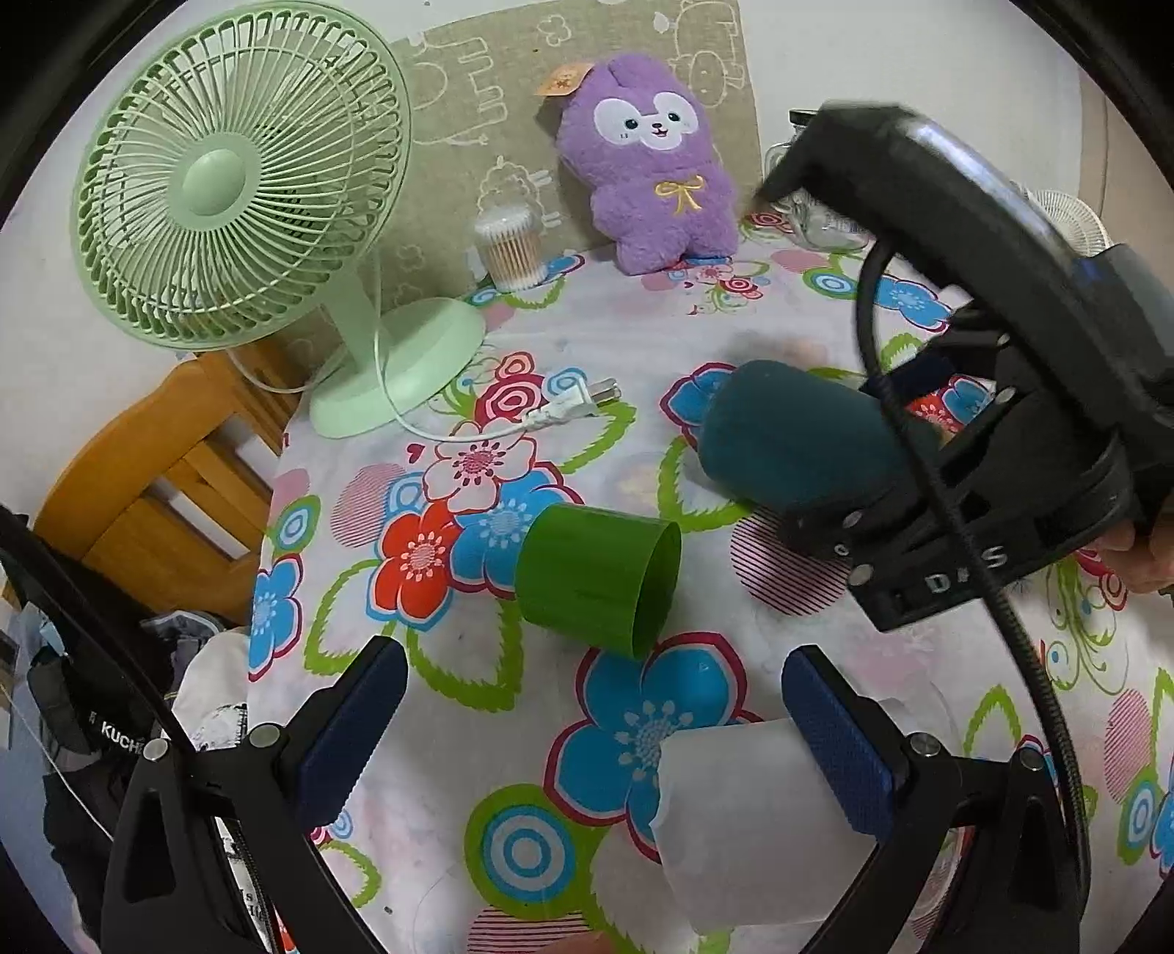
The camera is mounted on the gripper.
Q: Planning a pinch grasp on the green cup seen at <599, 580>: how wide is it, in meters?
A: 0.047 m
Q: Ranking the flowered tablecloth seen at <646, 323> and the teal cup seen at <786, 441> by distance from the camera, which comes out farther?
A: The flowered tablecloth
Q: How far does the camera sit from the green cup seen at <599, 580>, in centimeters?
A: 14.4 cm
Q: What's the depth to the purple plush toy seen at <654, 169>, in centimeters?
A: 28.7 cm
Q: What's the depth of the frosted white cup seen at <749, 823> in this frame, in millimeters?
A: 81 mm
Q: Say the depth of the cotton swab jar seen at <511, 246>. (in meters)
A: 0.352 m
